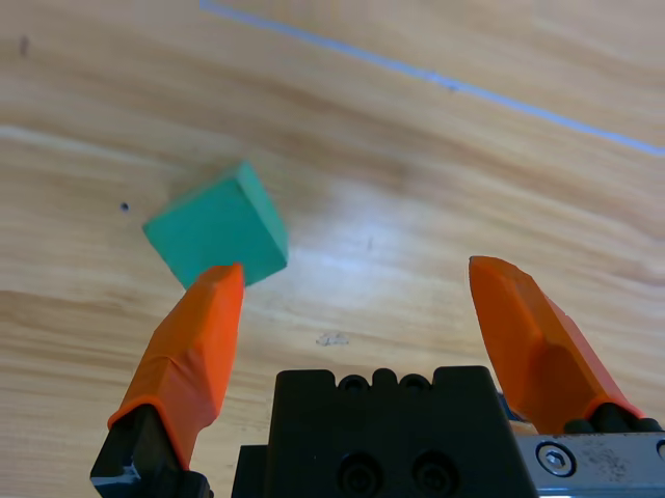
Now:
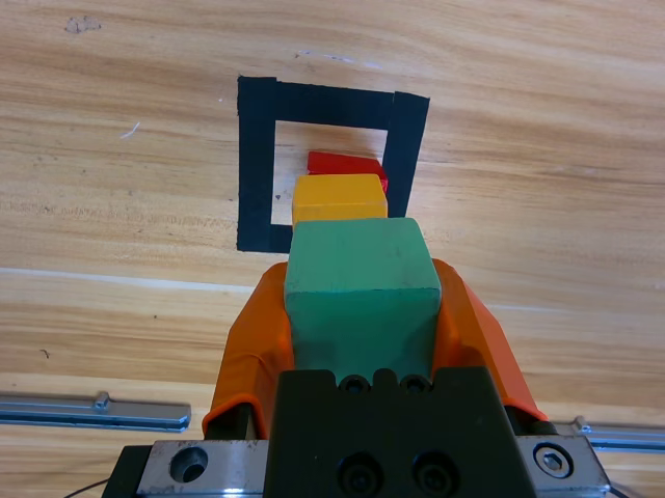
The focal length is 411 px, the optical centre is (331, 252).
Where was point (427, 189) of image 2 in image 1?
hidden
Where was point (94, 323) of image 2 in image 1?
out of view
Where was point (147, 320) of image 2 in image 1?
out of view
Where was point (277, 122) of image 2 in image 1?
hidden
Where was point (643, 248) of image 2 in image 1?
out of view
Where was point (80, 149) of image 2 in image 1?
hidden
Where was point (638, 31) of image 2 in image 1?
out of view
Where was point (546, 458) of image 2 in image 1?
on the gripper
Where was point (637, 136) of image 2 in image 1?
out of view
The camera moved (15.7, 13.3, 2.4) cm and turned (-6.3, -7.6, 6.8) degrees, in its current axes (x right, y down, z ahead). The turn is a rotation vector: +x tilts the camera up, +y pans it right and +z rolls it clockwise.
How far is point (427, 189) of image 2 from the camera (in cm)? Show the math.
Match in image 1: hidden, so can't triangulate
Depth ≈ 24.5 cm
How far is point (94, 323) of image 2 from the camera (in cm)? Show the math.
Match in image 1: out of view, so can't triangulate
Depth ≈ 28.2 cm
